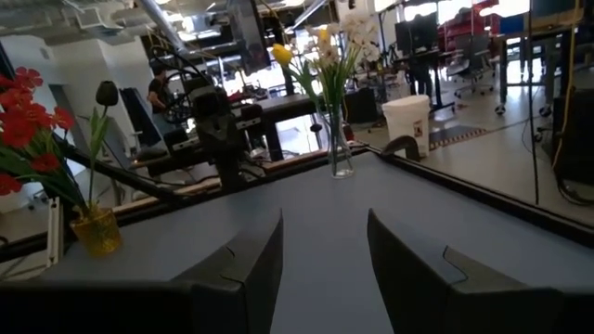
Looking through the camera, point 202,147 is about 55.7 cm away.
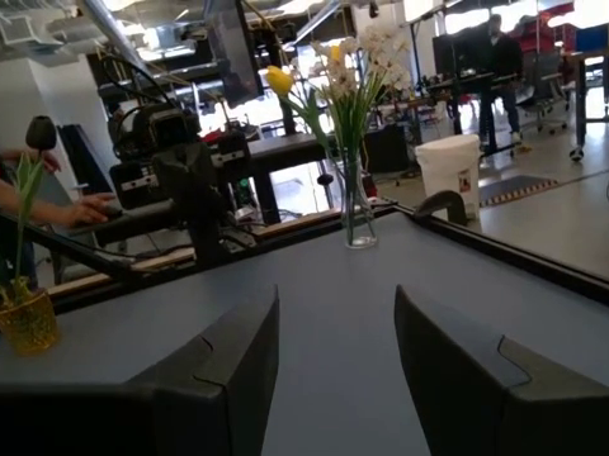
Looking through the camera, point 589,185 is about 325.4 cm away.
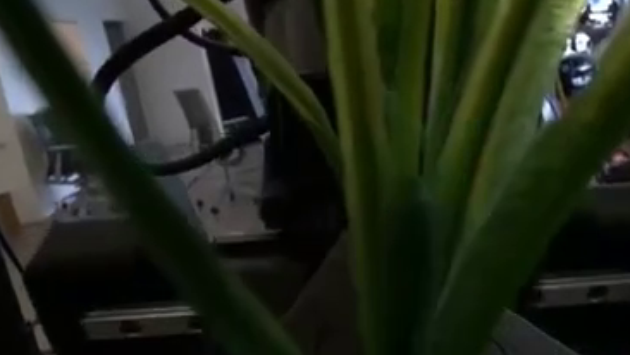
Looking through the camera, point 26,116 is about 518.1 cm away.
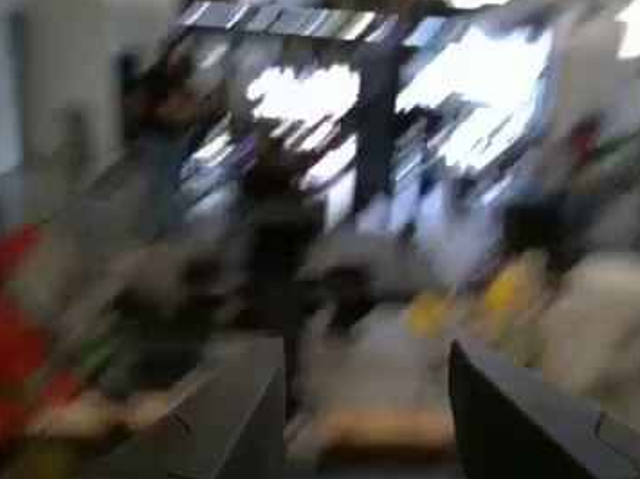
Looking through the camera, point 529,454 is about 7.2 cm away.
